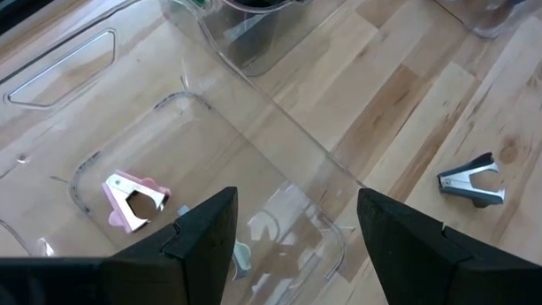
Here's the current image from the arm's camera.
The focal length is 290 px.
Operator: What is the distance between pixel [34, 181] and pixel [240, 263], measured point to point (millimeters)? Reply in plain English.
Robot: Measured in 3D, the distance from pixel [34, 181] to pixel [240, 263] is 195 mm.
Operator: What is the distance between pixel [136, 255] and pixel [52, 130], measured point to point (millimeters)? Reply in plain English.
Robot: Measured in 3D, the distance from pixel [136, 255] to pixel [52, 130] is 271 mm.
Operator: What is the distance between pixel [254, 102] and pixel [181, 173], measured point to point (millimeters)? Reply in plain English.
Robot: Measured in 3D, the distance from pixel [254, 102] to pixel [181, 173] is 102 mm.
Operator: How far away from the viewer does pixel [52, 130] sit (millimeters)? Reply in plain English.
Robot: Looking through the camera, pixel [52, 130] is about 265 mm away.
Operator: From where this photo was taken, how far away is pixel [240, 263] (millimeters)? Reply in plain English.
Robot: Pixel [240, 263] sits 247 mm from the camera.
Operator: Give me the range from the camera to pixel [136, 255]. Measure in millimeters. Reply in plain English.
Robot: The z-distance from the camera to pixel [136, 255] is 60 mm.
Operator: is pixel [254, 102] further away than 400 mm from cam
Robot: No
